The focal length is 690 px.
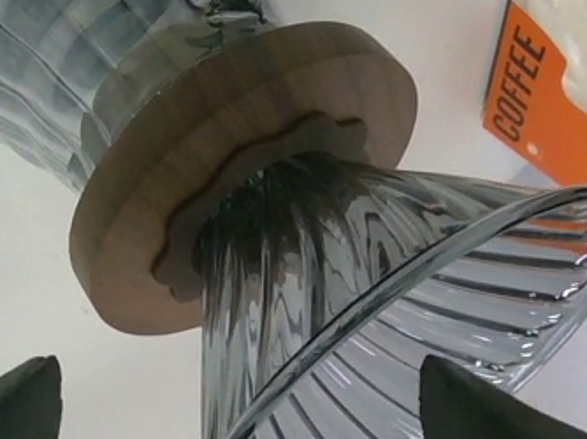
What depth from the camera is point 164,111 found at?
0.155m

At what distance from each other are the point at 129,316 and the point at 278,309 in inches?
2.76

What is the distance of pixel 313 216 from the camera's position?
6.00 inches

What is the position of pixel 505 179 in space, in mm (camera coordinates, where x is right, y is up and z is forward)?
(200, 36, 675)

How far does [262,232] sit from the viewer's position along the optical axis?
0.524 feet

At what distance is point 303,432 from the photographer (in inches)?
7.11

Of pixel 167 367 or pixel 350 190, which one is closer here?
pixel 350 190

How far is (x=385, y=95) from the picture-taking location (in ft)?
0.617

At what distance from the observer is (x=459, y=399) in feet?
0.366

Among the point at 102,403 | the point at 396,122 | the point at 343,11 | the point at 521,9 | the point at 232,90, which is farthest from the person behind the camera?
the point at 102,403

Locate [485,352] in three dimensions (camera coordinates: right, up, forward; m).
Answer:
(0.053, -0.037, 0.192)

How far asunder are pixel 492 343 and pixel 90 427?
0.396 m

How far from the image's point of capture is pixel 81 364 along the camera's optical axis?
42.4 centimetres

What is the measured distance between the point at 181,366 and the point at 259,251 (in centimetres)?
39.1

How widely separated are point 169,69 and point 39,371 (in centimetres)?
7.4

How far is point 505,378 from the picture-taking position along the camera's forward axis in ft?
0.630

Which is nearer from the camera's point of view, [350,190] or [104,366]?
[350,190]

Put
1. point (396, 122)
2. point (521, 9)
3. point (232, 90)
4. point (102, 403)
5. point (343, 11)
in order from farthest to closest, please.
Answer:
point (102, 403), point (521, 9), point (343, 11), point (396, 122), point (232, 90)

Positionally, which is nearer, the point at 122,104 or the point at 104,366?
the point at 122,104

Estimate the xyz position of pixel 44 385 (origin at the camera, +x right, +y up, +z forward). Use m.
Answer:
(-0.046, -0.031, 0.123)

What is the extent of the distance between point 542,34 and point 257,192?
0.304 metres

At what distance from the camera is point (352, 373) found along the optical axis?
0.626 feet

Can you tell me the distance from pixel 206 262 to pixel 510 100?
13.83 inches
